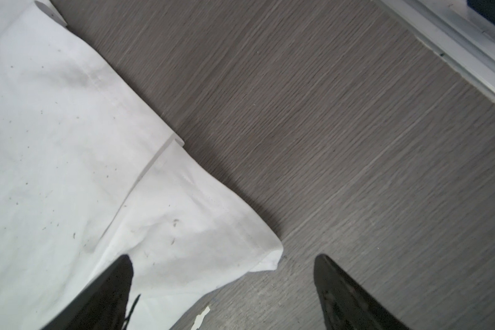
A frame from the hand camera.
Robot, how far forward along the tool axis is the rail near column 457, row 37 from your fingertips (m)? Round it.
Approximately 0.10 m.
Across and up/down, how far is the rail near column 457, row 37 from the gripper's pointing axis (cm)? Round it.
It's 17 cm right and 8 cm up in the gripper's frame.
